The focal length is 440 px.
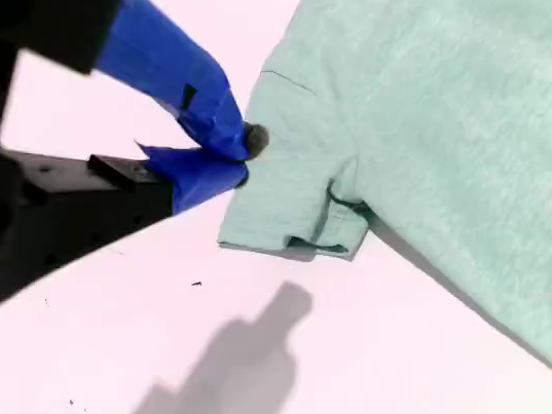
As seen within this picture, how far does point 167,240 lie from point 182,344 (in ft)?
0.180

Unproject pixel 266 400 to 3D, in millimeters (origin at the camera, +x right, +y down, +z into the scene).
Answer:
(-3, 74, 161)

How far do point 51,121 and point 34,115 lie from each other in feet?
0.103

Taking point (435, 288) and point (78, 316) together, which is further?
point (78, 316)

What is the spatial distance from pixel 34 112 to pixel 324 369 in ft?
1.050

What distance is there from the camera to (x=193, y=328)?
7.47 inches

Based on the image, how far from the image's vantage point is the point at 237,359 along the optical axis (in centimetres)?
17.3

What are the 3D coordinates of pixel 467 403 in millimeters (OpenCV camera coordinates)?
(54, 60, 129)

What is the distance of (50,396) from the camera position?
0.704 ft

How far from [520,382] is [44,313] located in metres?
0.218

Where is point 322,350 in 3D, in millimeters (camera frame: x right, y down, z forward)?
(16, 55, 157)

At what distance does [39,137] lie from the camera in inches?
13.10

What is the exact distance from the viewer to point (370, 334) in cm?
15.1

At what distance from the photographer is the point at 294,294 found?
0.564 ft

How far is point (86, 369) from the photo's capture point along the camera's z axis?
21.0 cm

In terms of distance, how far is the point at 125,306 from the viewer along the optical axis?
0.703ft

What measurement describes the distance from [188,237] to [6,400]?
0.122m

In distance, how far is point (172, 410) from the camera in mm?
179

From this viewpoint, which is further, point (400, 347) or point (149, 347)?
point (149, 347)

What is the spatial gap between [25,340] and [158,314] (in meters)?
0.086
